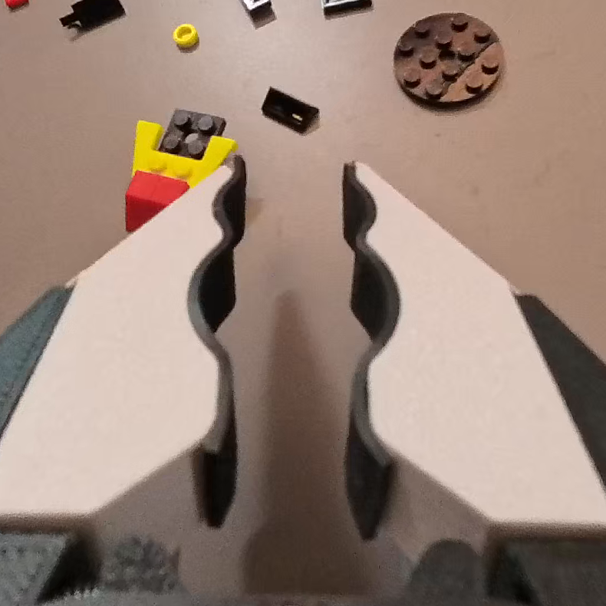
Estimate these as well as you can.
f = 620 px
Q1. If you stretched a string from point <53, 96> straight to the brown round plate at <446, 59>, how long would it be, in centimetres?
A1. Around 13.1 centimetres

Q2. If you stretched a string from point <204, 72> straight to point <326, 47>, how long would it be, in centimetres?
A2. Around 4.1 centimetres

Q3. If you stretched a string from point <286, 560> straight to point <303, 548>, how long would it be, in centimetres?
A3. Around 0.5 centimetres

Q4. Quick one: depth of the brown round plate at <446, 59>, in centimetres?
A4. Around 17.8 centimetres

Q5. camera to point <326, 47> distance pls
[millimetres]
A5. Around 189 millimetres

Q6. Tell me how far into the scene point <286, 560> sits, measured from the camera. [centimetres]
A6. Around 15.6 centimetres

